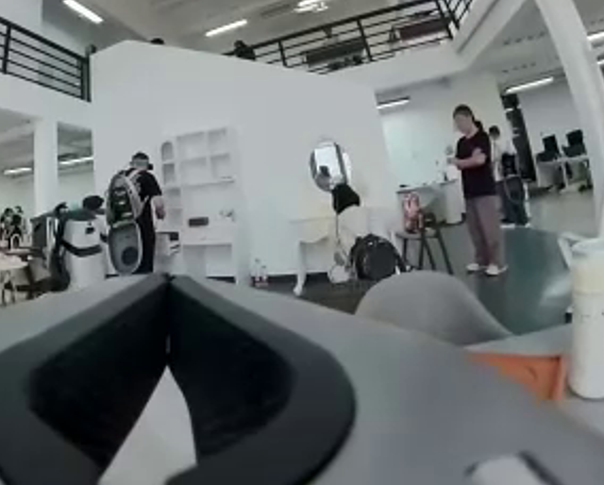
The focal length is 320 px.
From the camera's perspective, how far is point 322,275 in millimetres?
3772

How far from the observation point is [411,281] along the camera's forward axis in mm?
890

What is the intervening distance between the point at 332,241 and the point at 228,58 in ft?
8.081

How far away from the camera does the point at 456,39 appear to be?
420.8 cm

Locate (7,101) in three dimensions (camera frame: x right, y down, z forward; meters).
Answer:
(-3.292, -1.395, 2.355)

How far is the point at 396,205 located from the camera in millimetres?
3548

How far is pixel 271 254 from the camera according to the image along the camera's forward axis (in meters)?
3.783

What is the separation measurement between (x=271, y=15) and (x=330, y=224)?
256.70 inches

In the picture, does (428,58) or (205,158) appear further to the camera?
(428,58)

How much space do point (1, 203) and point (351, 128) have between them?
7.680 m

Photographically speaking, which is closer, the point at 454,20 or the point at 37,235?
the point at 37,235

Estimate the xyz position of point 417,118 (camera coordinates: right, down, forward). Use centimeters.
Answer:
(204.2, -192.4, 536.8)

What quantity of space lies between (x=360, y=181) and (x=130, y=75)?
334.1cm

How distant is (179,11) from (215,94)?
4679mm

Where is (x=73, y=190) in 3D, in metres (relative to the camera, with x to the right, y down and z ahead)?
(-4.717, -0.811, 5.617)

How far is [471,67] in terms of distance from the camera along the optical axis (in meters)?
4.541

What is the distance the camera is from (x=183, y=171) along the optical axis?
3.626 meters

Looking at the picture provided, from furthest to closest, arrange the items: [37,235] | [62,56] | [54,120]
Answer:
[62,56] → [54,120] → [37,235]

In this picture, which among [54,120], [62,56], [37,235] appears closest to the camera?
[37,235]

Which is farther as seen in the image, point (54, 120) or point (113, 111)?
point (113, 111)

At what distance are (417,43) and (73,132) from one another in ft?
18.974

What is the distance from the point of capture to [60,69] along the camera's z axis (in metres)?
3.307

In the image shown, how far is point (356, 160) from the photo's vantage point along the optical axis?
137.90 inches
